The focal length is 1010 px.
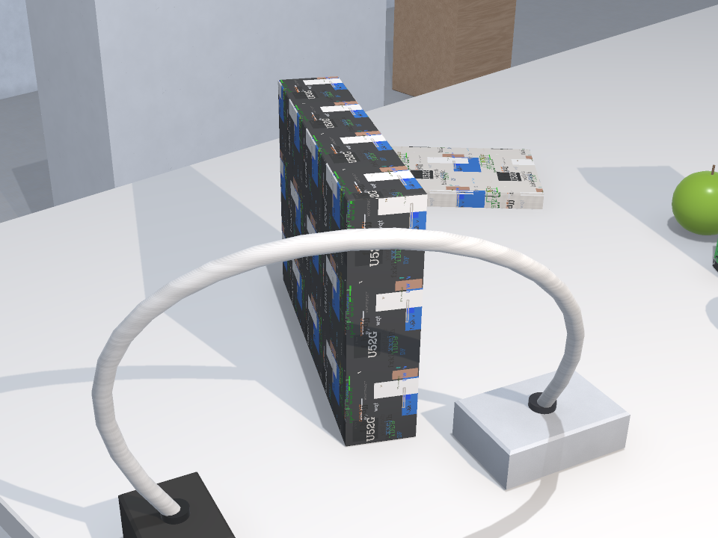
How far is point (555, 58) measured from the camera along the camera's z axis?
1644mm

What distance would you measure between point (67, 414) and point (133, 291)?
193 millimetres

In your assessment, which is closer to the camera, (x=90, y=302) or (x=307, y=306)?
(x=307, y=306)

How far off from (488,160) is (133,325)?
758 mm

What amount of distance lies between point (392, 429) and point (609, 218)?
467 millimetres

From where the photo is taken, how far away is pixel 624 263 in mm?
999

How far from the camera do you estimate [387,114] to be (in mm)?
1387

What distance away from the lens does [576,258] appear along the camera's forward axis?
1006mm

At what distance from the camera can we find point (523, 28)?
4865mm

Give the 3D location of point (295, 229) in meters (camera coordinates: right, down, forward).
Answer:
(-0.054, -0.034, 0.855)

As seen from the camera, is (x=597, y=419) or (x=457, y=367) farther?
(x=457, y=367)

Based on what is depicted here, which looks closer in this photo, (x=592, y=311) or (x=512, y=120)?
(x=592, y=311)

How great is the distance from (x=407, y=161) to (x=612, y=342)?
402 mm

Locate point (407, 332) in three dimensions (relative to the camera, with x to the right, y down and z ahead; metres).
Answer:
(0.033, 0.044, 0.700)

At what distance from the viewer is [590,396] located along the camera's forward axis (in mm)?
736

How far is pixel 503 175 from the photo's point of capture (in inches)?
45.28

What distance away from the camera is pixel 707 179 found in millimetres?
1029
